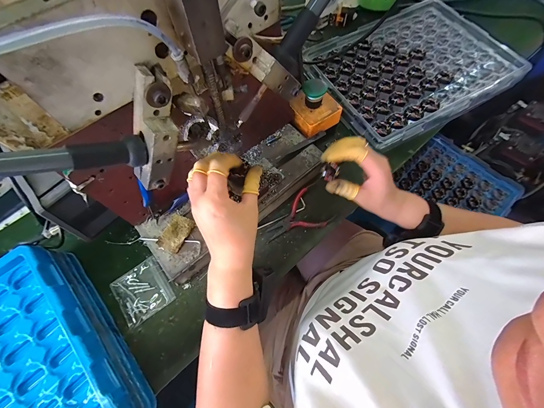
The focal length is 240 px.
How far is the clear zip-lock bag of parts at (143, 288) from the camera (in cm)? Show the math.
Opposite edges: (120, 308), (166, 276)
Actual span ≈ 8.4 cm
Apparent span = √((166 − 120)² + (308 − 276)²) = 56 px
Distance = focal length × actual span ÷ apparent span = 240 × 8.4 ÷ 56 = 36.0 cm
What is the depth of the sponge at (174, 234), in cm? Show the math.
Opposite edges: (186, 217), (164, 250)
Actual span ≈ 5.6 cm
Apparent span = √((186 − 164)² + (250 − 217)²) = 40 px
Distance = focal length × actual span ÷ apparent span = 240 × 5.6 ÷ 40 = 33.6 cm
